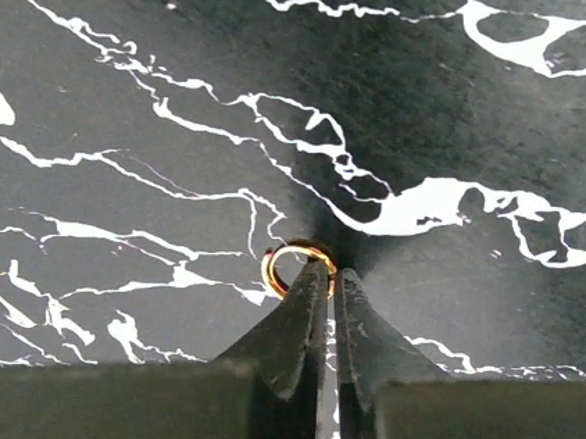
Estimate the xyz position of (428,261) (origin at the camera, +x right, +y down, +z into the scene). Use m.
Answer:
(0.036, 0.011, 0.143)

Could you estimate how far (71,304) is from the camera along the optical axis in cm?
17.5

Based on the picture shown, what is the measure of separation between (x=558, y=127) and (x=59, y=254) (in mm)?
140

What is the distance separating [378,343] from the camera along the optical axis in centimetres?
9.3

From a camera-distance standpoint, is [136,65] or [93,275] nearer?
[136,65]

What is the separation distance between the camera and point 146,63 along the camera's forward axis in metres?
0.126

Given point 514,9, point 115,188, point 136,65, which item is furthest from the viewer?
point 115,188

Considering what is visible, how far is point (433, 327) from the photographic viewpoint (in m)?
0.156

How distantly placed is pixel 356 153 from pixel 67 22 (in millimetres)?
71

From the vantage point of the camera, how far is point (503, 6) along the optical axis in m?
0.105

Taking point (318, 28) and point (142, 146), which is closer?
point (318, 28)

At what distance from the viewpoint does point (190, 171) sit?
0.460 feet

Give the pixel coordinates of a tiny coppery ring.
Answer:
(293, 268)

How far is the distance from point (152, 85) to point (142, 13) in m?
0.016

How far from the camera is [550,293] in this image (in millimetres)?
142

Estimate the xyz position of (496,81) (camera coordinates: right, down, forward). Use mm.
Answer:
(44, -30, 114)

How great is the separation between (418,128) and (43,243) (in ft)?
0.366

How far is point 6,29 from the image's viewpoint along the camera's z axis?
12.8cm
